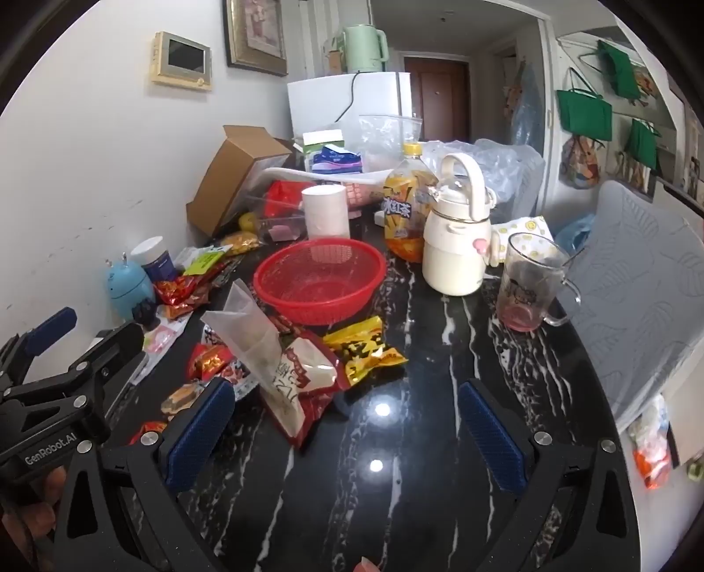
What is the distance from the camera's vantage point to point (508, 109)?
1.560m

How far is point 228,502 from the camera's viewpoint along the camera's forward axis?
0.572 feet

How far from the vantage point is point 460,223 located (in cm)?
30.4

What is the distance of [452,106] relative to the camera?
2823mm

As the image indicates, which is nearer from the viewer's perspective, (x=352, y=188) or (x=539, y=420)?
(x=539, y=420)

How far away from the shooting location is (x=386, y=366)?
292mm

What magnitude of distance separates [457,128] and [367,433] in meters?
4.062

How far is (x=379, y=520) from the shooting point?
0.533ft

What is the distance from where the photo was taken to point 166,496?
42 mm

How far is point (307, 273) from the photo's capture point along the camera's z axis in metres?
0.437

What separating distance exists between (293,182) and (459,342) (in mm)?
505

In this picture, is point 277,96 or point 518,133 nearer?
point 277,96

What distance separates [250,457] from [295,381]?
0.091 meters

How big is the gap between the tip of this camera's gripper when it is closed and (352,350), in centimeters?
13.6

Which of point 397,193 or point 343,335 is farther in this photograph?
point 397,193

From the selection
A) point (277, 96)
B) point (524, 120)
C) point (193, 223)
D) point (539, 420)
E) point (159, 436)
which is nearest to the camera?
point (159, 436)

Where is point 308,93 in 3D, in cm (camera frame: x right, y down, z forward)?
(-15.5, -84.7, 86.6)

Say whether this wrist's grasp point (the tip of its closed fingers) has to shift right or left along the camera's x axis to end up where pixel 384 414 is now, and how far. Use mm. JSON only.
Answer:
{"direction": "right", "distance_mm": 36}

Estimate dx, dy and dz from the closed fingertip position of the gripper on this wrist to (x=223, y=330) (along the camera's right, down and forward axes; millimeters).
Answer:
(-102, -12, 76)

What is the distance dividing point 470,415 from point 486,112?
363.7 cm

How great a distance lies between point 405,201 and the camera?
39.5 cm

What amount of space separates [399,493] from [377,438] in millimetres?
58

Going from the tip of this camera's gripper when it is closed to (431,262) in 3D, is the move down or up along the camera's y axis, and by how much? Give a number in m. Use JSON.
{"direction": "up", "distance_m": 0.089}

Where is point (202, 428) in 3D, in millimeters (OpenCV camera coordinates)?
(-51, 45, 78)

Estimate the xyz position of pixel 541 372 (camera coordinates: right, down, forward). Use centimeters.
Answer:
(23.0, 8.5, 25.1)

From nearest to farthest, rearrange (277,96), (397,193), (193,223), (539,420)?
(539,420) < (397,193) < (193,223) < (277,96)

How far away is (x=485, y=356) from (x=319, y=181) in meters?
0.466
